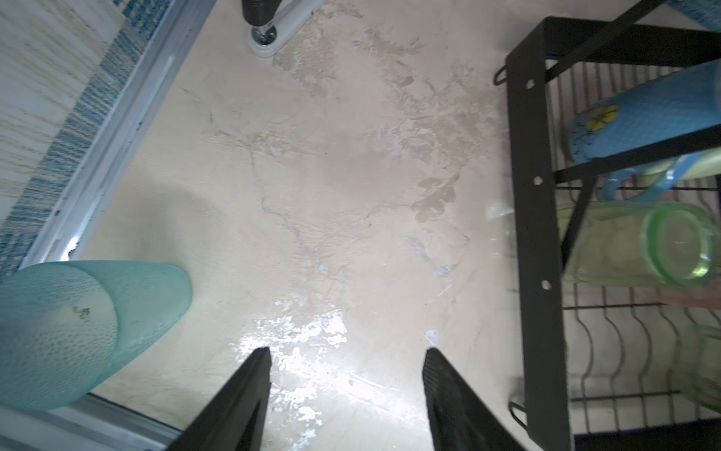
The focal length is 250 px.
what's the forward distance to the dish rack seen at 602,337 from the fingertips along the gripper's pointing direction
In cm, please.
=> 14.5 cm.
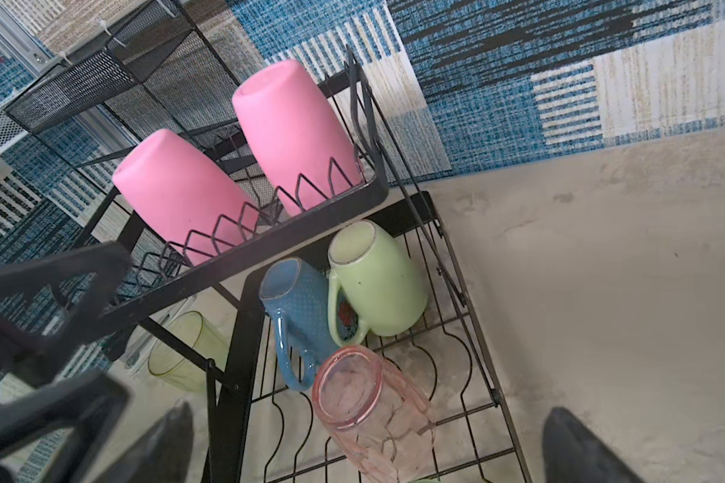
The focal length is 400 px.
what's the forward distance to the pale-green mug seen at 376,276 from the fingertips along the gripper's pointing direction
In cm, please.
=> 26.6 cm.
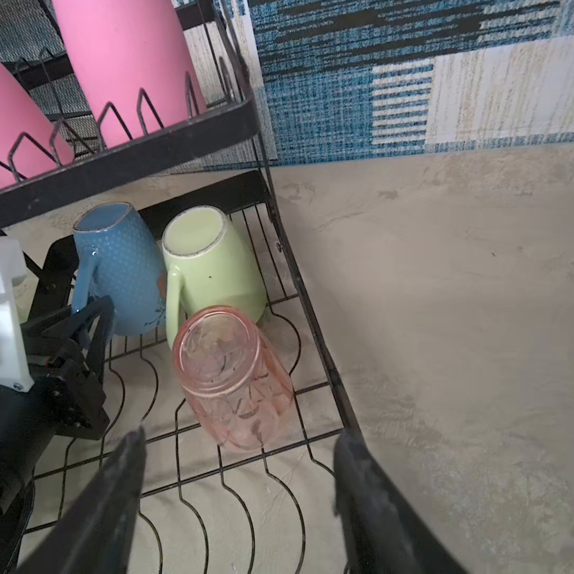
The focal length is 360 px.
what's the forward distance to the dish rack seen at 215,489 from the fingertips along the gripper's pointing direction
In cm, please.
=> 11.7 cm.
